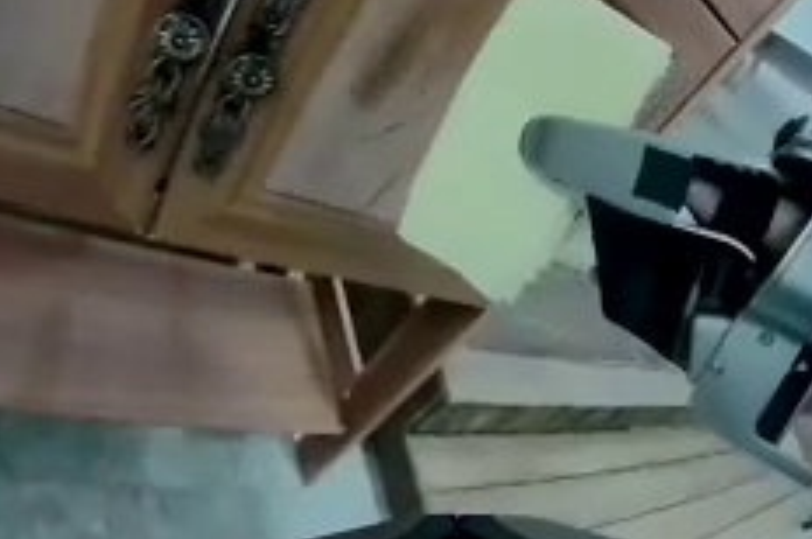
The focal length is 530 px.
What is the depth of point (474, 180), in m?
0.241
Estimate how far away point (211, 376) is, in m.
0.525
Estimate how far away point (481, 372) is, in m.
0.707
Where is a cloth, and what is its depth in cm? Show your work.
Pixel: (505, 138)
Edges: (449, 265), (605, 4)
Size in pixels = √((605 - 449)² + (265 - 4)²) = 304 px
Actual size ≈ 13.8 cm
Distance = focal length · actual size / size in pixels = 530 · 13.8 / 304 = 24.1 cm
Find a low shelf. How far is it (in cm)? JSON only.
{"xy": [12, 334], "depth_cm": 41.3}
